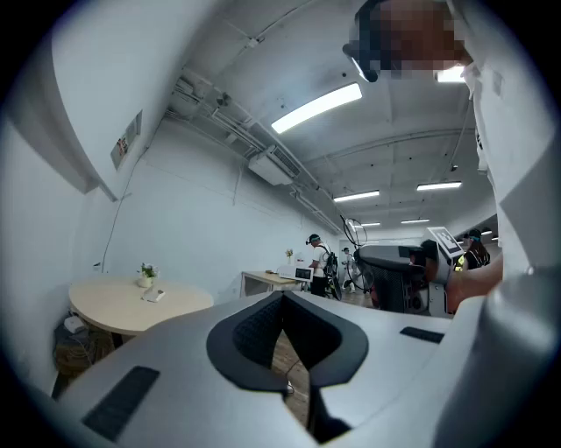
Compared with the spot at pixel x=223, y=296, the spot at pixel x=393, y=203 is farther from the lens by 311 centimetres.
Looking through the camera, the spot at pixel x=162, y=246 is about 150 centimetres away.
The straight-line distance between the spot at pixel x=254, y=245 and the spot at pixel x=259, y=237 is 23 centimetres.
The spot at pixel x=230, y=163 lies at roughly 247 centimetres from the camera.
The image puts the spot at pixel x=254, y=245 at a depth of 293 centimetres.
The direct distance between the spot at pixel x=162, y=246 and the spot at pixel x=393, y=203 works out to 827 centimetres.
